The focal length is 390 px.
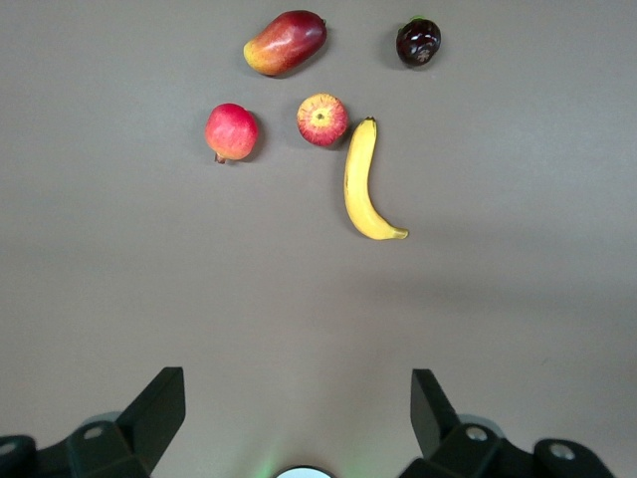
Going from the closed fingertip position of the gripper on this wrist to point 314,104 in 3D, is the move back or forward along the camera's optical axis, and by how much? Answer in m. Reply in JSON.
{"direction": "forward", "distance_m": 0.371}

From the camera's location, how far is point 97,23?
592 mm

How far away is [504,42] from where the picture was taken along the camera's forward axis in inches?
22.17

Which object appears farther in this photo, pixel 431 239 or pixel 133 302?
pixel 133 302

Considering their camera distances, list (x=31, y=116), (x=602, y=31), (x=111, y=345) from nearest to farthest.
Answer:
(x=602, y=31) → (x=31, y=116) → (x=111, y=345)

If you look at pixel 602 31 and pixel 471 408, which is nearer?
pixel 602 31

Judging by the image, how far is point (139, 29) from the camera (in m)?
0.590

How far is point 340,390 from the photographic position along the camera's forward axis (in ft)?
2.260

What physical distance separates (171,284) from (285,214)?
0.773ft

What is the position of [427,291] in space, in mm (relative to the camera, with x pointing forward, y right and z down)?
(644, 176, 80)

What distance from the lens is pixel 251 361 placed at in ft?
2.258

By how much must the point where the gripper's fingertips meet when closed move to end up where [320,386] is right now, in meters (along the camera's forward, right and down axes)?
(0.525, 0.009, 0.195)

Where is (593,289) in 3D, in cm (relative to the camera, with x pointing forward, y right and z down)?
(62.5, 44.5, 7.5)

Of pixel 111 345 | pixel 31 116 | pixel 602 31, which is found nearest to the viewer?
pixel 602 31

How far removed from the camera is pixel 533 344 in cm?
65.0

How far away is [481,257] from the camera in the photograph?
0.627m

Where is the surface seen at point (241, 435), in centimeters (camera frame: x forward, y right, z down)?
(72.0, -15.1, 36.1)

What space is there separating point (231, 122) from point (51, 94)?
32.7 centimetres

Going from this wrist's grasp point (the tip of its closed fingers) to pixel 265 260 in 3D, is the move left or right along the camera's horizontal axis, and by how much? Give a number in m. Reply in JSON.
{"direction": "left", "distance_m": 0.085}

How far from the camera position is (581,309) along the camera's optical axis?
2.076ft

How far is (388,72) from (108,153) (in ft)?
1.534

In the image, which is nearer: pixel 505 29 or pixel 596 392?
pixel 505 29

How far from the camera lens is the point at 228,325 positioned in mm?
677

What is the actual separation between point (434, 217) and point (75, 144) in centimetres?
60.0

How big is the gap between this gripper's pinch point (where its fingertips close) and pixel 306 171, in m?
0.487

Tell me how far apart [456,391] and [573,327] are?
8.82 inches

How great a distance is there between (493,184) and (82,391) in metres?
0.820
